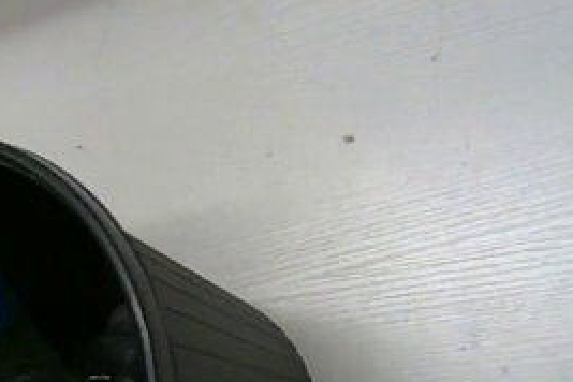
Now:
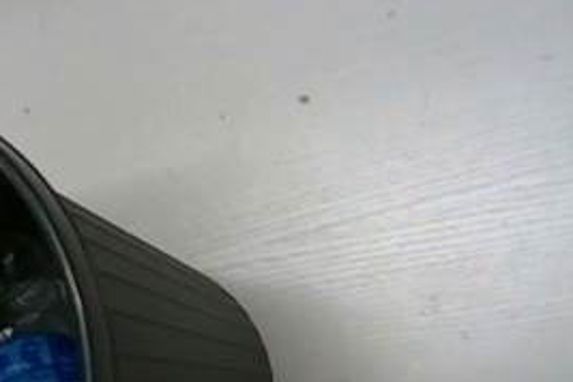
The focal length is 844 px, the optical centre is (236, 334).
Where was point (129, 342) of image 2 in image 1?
[188, 373]
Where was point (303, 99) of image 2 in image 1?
[348, 139]
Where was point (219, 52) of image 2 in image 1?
[268, 93]
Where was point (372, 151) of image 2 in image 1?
[415, 190]
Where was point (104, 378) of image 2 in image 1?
out of view
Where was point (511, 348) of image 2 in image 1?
out of view
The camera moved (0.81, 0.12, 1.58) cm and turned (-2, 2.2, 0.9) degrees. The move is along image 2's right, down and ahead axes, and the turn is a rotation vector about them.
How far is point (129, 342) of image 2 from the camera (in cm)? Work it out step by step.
In image 1: (188, 373)
Lens distortion: small
With the camera's turn undone = (188, 373) rotated by (2, -2.2, -0.9) degrees = (156, 345)
Parallax in x = 156 - 129 = 27 px
Pixels from centre = 156 - 236 = -80 px
Depth = (focal length * move right - pixels from centre * move ahead) / parallax = (844 * 0.81 - (-80) * 1.58) / 27 = (683.64 - (-126.4)) / 27 = 810.04 / 27 = 30.0 cm
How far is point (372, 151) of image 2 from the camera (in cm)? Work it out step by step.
In image 1: (415, 190)
Lens distortion: small
With the camera's turn undone = (415, 190) rotated by (2, -2.2, -0.9) degrees = (380, 158)
Parallax in x = 380 - 372 = 8 px, too small to triangulate
Depth by eye ≈ 51.6 cm
